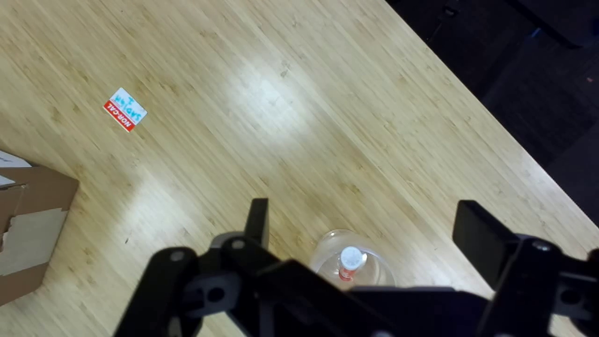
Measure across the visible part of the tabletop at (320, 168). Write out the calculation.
Physical size: about 64.0 cm
Opposite edges: (55, 168), (542, 168)
Apparent size = 542 - 55 = 487 px
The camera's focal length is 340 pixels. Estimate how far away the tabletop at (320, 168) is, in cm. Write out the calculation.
Distance from the camera = focal length * physical size / apparent size = 340 * 64.0 / 487 = 44.7 cm
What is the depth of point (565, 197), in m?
0.44
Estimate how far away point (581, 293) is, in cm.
11.2
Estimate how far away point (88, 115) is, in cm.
46.2
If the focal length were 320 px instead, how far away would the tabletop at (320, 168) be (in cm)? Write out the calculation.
Distance from the camera = focal length * physical size / apparent size = 320 * 64.0 / 487 = 42.1 cm
